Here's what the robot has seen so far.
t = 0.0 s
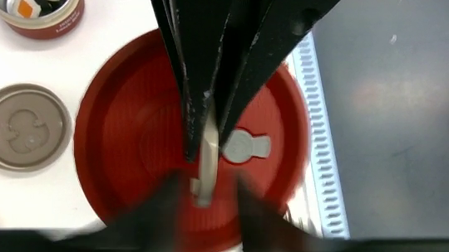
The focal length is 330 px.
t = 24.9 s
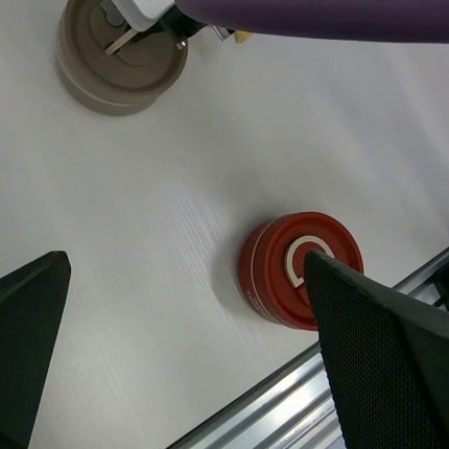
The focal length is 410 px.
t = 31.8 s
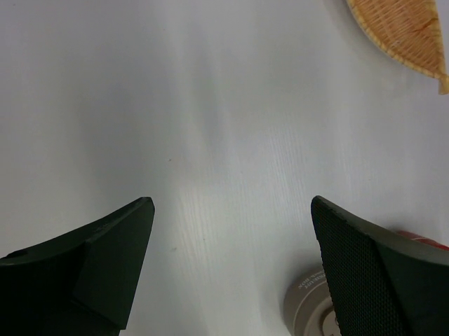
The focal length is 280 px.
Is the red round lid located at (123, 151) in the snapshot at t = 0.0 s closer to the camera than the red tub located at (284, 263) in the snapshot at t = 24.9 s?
Yes
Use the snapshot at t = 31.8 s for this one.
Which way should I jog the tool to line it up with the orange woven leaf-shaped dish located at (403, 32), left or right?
Right
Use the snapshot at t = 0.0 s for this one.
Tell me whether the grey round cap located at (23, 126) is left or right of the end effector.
Left
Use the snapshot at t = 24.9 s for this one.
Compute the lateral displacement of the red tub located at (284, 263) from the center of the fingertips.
Right 9.7 cm
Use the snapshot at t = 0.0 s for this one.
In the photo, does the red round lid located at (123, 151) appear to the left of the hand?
Yes
